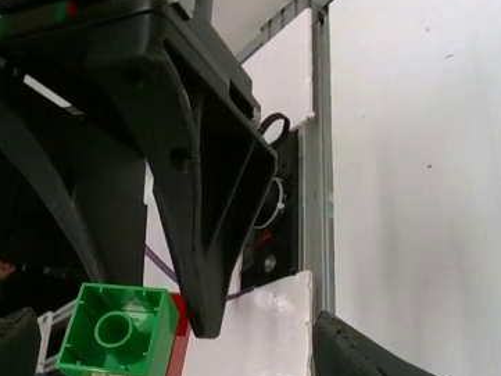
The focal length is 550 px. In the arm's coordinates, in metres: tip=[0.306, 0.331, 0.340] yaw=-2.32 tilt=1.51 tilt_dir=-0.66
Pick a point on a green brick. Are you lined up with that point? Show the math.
Green brick: at (122, 328)
Where the gripper would land, going straight down: right of the image
Gap right in the image ~ -0.038 m
Gap up in the image ~ 0.013 m
Image right, in the arm's axes = (cos(yaw), sin(yaw)) = (cos(-2.32), sin(-2.32)) = (-0.681, -0.732)
Image up, in the arm's axes = (-sin(yaw), cos(yaw)) = (0.732, -0.681)
Move = gap right * image right + gap up * image up = -0.038 * (-0.681, -0.732) + 0.013 * (0.732, -0.681) = (0.035, 0.019) m
New position = tip + move = (0.306, 0.331) + (0.035, 0.019) = (0.341, 0.350) m
Length of the move = sqrt(0.035**2 + 0.019**2) = 0.040 m
Lined up (within 0.02 m)? 0.040 >= 0.02, so no
